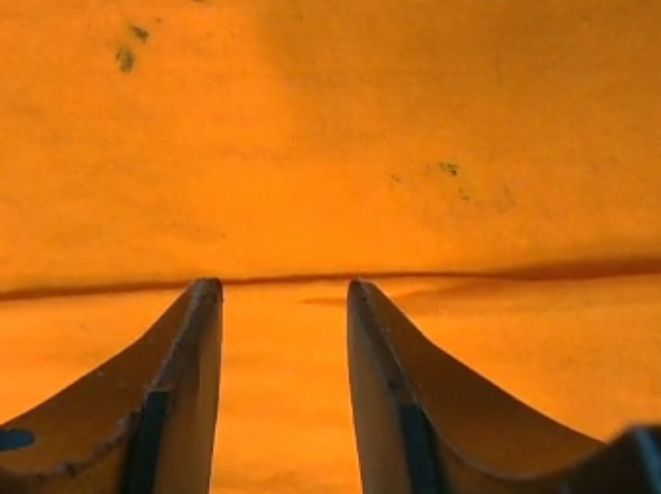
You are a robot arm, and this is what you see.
Can you tell how far the orange cloth at (47, 12) is from the camera in m? Tell me briefly.
Close to 0.210 metres.
side-to-side offset of the orange cloth at (47, 12) from fingertips
In m, please. Tell me briefly.
Should be 0.065 metres left.
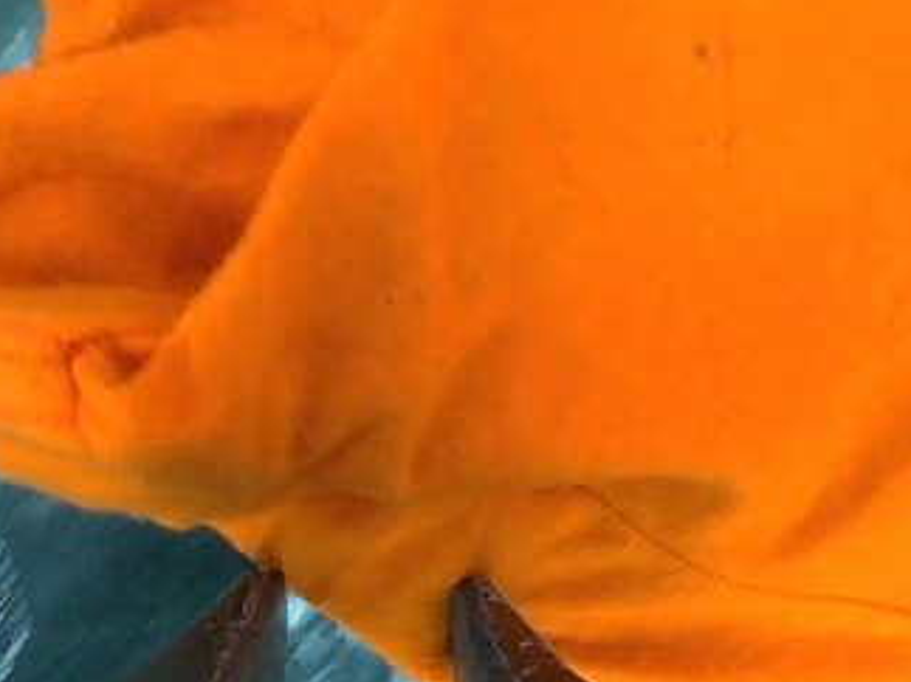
Can you tell how far the orange cloth at (703, 215) is from the camera in m? Tell me briefly.
Close to 0.131 metres.
side-to-side offset of the orange cloth at (703, 215) from fingertips
In m, please. Tell me briefly.
Should be 0.041 metres right.
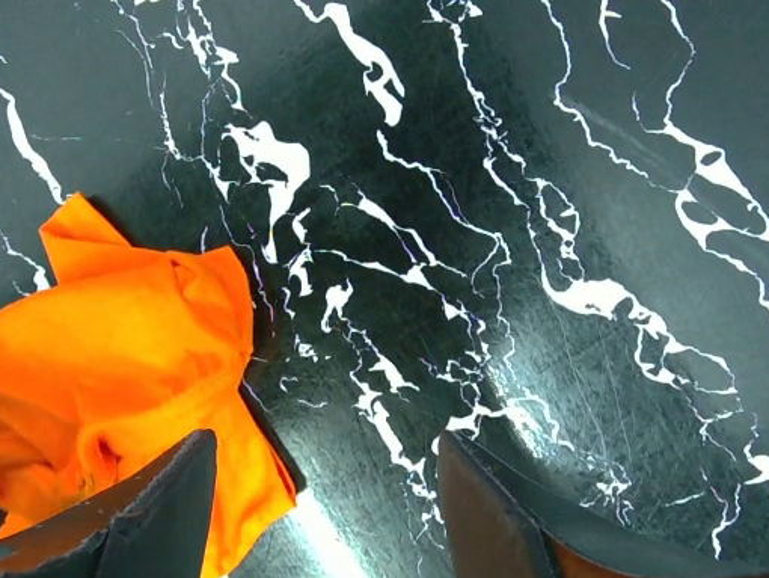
Can you tell how far the orange cloth at (59, 393) is from the camera in m? Tell me briefly.
Close to 0.250 metres.
side-to-side offset of the orange cloth at (59, 393) from fingertips
In m, please. Tell me briefly.
Should be 0.114 metres left.
